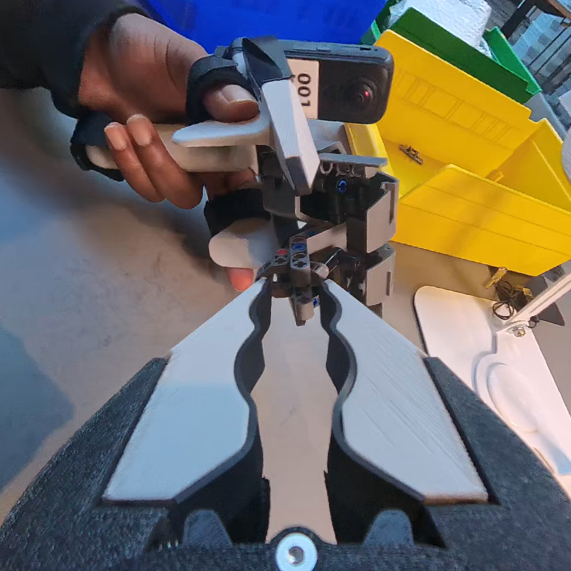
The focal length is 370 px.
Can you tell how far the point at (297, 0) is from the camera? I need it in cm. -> I'd estimate 42.8 cm.
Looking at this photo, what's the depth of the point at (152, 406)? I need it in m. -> The point at (152, 406) sits about 0.079 m away.
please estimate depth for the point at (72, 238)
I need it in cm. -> Depth: 24.2 cm.
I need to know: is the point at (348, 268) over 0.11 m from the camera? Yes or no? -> Yes.
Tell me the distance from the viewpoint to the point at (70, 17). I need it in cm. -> 22.2 cm.
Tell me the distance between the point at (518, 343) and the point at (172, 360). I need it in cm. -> Around 39.2 cm.
